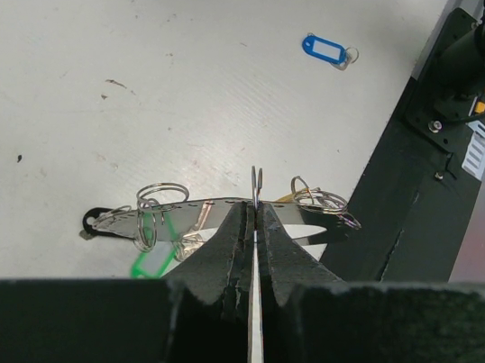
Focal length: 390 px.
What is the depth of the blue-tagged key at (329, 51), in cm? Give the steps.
True size ≈ 4.8 cm
Endpoints: (303, 42), (345, 57)
Apparent size = √((345 - 303)² + (57 - 42)²) = 45 px
Distance = focal length · true size / apparent size = 390 · 4.8 / 45 = 41.6 cm
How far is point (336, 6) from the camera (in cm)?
43.6
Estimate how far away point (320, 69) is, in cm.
40.5
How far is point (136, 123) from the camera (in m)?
0.33
